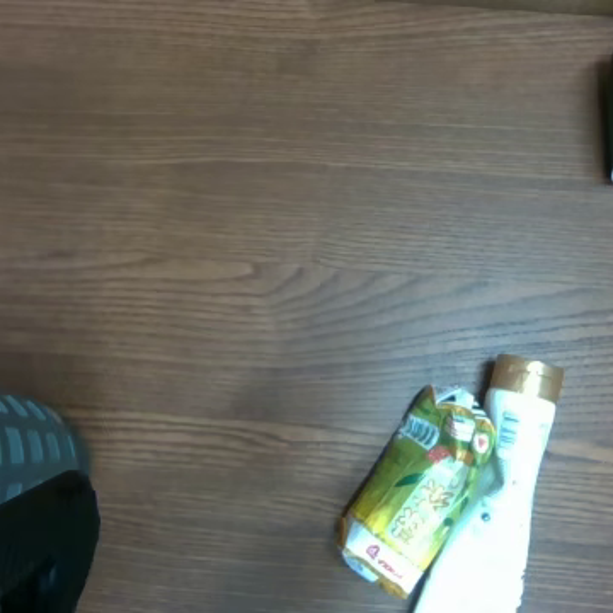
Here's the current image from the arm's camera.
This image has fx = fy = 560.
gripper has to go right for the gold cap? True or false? True
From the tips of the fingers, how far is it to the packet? ~0.283m
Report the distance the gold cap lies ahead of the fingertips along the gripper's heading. ~0.248m
